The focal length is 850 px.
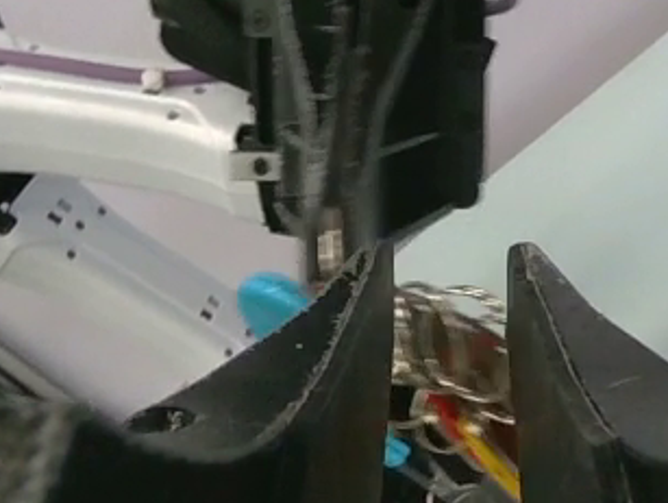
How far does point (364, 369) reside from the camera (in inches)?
4.24

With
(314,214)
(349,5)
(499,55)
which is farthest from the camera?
(499,55)

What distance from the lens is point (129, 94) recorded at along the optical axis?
0.405 meters

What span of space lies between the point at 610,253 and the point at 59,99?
43.7 centimetres

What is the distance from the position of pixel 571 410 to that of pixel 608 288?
23.34 inches

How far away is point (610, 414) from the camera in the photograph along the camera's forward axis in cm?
7.5

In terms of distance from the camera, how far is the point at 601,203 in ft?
2.333

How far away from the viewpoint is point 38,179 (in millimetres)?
506

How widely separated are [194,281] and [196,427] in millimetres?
480

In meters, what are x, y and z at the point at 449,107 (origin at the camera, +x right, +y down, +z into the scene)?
(0.033, -0.041, 0.241)

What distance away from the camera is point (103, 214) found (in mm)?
532

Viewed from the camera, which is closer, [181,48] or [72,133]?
[181,48]

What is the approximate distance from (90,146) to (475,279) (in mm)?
420

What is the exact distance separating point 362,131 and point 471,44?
0.200 ft

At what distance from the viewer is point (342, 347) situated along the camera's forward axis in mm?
99

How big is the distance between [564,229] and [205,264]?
363 mm

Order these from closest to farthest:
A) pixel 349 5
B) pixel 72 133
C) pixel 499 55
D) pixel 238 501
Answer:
1. pixel 238 501
2. pixel 349 5
3. pixel 72 133
4. pixel 499 55

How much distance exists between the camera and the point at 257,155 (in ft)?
0.850

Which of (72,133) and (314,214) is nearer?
(314,214)

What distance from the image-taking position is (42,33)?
74.2 cm

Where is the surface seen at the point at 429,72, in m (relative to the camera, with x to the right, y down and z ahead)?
(0.027, -0.050, 0.235)

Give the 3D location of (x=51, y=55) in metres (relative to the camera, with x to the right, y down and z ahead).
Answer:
(-0.139, -0.098, 0.435)

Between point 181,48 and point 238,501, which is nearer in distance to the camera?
point 238,501
